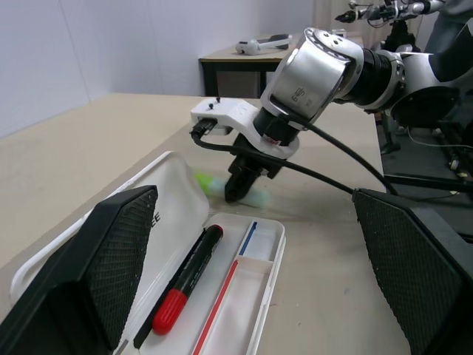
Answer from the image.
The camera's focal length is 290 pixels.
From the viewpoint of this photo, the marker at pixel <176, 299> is 0.24 m away.
